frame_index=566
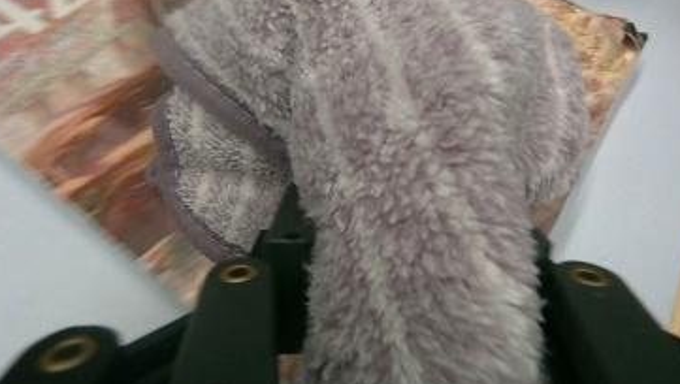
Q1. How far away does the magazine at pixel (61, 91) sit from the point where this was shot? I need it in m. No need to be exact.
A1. Approximately 0.16 m.

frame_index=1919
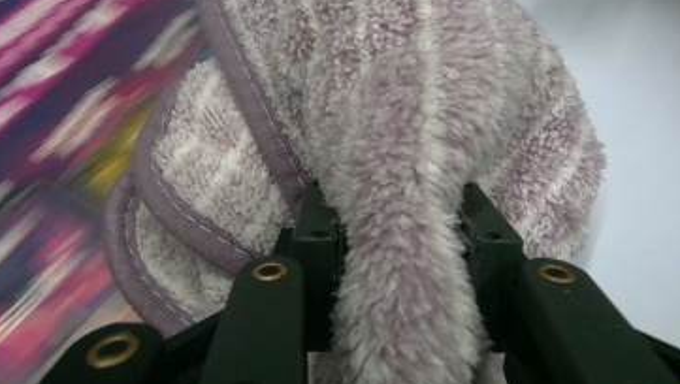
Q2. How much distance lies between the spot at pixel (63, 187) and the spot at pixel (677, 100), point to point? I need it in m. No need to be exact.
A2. Approximately 0.23 m.

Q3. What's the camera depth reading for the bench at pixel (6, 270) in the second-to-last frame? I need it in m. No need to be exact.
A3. Approximately 0.13 m.

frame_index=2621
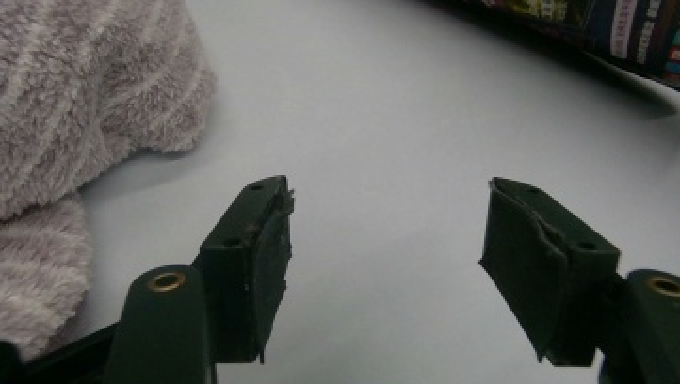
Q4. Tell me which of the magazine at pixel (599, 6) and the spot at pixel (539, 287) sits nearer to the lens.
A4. The spot at pixel (539, 287).

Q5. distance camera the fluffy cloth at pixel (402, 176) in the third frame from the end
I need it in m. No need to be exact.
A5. Approximately 0.07 m.

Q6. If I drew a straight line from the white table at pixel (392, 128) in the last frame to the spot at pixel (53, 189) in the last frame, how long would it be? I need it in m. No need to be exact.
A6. Approximately 0.15 m.

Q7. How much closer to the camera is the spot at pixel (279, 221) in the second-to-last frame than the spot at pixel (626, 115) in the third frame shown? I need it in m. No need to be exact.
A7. 0.17 m.

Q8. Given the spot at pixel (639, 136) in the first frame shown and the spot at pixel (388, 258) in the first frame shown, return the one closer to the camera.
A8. The spot at pixel (388, 258) in the first frame shown.

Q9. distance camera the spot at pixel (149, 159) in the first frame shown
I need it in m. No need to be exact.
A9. Approximately 0.14 m.

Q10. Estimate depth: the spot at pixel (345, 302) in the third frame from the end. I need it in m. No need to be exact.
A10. Approximately 0.07 m.

